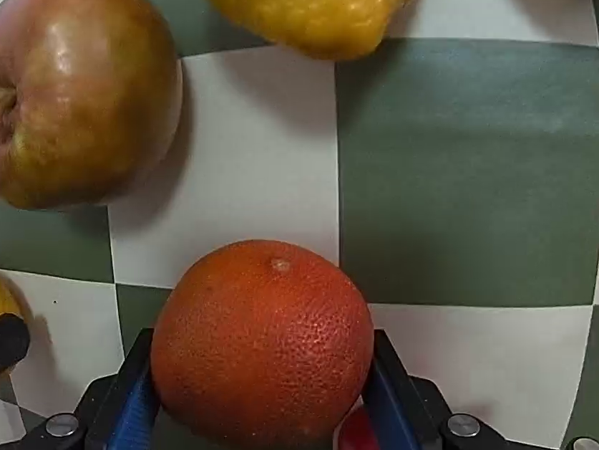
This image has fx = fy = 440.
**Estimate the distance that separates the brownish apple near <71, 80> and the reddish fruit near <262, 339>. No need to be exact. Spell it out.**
seven centimetres

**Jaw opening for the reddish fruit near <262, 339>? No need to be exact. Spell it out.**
five centimetres

